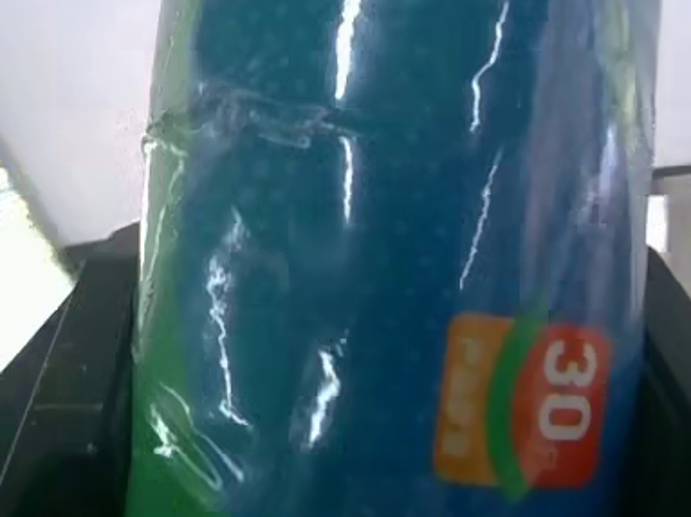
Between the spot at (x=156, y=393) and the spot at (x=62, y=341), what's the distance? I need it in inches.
roughly 0.5 in

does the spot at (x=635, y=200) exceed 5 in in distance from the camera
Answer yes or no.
no

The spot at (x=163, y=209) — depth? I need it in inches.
Roughly 2.5 in from the viewpoint.

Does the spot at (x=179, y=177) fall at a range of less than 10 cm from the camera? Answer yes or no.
yes

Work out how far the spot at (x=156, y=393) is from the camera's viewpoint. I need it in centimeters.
Looks like 6.1 cm.

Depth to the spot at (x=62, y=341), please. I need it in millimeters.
Depth: 66 mm.

